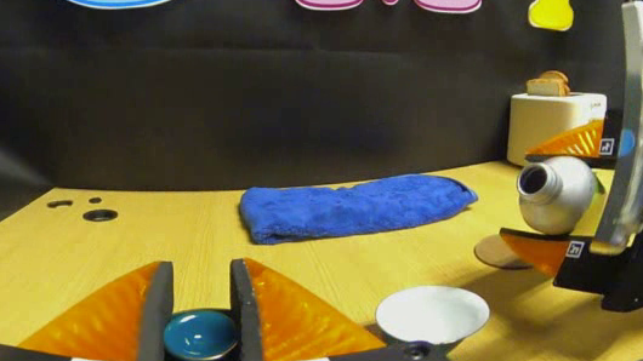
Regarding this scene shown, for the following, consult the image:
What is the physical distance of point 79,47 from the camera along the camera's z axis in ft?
1.575

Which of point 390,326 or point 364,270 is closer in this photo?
point 390,326

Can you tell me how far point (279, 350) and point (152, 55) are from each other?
56.5 cm

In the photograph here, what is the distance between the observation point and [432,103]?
717 mm

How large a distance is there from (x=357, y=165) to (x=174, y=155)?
12.93 inches

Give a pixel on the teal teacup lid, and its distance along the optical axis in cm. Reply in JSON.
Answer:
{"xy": [200, 336], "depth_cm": 11.1}

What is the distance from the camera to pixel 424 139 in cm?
74.9

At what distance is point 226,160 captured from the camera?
0.660m

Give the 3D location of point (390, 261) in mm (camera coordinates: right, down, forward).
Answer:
(86, 112, 462)

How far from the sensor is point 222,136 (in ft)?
2.086

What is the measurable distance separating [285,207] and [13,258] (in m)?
0.376

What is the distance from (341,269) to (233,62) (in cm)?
38.5

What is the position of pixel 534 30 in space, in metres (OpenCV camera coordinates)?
(0.492, -0.314, 0.712)

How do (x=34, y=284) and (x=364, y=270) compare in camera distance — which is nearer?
(x=34, y=284)

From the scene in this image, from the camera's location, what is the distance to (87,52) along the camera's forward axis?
49.0 cm

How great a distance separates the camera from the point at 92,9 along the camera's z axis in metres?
0.453

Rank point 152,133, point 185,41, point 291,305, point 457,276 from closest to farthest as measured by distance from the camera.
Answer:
1. point 291,305
2. point 457,276
3. point 185,41
4. point 152,133

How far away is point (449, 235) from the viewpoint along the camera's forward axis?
517 millimetres
